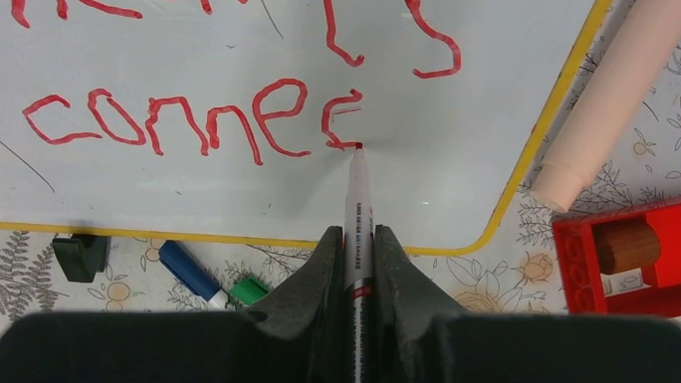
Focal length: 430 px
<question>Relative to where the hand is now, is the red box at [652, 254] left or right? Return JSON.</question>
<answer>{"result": "right"}</answer>
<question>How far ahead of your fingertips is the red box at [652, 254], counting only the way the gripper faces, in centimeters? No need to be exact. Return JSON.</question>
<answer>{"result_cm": 4}</answer>
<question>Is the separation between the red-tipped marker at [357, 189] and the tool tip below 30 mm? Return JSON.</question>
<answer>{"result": true}</answer>
